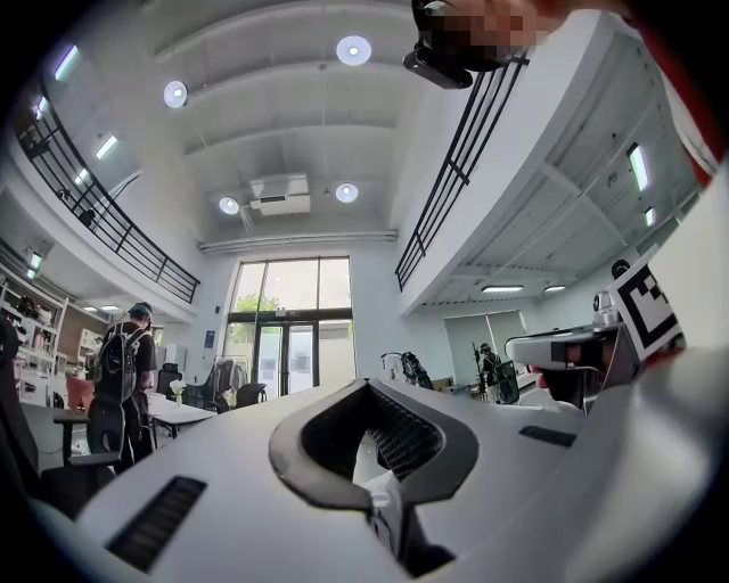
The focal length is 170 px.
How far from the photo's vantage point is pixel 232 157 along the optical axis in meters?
3.301

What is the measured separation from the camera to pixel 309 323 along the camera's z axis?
4.503 metres

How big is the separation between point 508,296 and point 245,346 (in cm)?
816.5

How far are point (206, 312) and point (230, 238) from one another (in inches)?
101.34

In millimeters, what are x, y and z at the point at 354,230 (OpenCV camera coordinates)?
(-306, -2038, 5344)

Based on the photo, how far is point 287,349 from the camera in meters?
4.189

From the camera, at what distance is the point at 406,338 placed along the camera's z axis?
4.382 meters

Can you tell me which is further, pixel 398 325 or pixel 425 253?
pixel 398 325

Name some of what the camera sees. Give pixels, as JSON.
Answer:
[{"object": "tall windows", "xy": [291, 286]}, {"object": "backpack", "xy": [120, 366]}]

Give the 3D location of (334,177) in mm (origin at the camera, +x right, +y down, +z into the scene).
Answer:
(-875, -3414, 4424)

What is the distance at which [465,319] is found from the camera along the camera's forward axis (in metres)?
4.736

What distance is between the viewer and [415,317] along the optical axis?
4.626m

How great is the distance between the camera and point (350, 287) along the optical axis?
191.94 inches

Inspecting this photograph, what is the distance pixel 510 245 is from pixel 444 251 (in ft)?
4.471

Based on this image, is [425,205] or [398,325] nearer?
[425,205]

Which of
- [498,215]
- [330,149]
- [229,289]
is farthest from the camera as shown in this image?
[229,289]

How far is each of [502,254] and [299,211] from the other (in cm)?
500.8

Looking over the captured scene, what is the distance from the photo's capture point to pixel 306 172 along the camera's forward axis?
4206 millimetres
